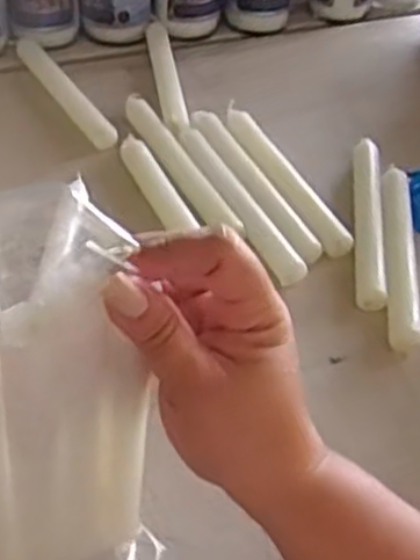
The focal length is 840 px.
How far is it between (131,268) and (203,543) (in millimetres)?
230

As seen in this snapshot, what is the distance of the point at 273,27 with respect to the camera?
94.1 centimetres

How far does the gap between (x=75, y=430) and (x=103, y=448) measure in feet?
0.08

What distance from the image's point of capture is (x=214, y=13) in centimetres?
92.5

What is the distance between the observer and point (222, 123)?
76.1 centimetres

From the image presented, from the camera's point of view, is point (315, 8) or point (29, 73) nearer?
point (29, 73)

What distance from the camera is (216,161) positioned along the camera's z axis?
0.71 metres

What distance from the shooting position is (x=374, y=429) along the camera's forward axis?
0.54 metres

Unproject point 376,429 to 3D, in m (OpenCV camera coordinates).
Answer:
(0.107, 0.097, 0.541)

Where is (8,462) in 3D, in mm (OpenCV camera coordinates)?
(-87, 79, 358)

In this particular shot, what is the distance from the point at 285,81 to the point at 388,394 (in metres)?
0.40

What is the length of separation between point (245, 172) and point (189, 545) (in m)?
0.34

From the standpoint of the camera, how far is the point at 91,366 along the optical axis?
1.115 ft

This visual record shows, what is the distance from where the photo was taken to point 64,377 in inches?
13.24

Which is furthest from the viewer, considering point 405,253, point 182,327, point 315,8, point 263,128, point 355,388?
point 315,8

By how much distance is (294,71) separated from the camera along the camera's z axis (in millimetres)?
867

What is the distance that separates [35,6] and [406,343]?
525mm

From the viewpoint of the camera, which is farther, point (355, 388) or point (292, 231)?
point (292, 231)

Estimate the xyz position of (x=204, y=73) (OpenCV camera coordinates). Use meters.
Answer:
(-0.006, -0.200, 0.842)

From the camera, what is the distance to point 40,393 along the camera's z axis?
0.34 meters

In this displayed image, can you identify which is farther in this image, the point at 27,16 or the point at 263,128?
the point at 27,16

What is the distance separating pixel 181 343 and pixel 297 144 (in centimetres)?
47.3

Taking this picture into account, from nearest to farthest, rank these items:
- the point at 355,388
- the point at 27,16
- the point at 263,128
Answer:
the point at 355,388 < the point at 263,128 < the point at 27,16
